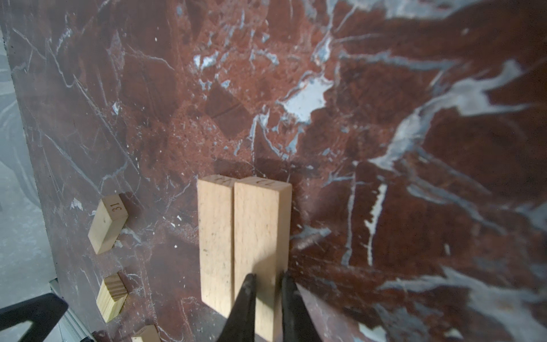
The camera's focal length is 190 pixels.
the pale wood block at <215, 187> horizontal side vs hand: left
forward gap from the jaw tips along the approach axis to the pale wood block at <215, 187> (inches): 1.0
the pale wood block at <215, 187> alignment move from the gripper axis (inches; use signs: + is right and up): [-1.0, 1.4]
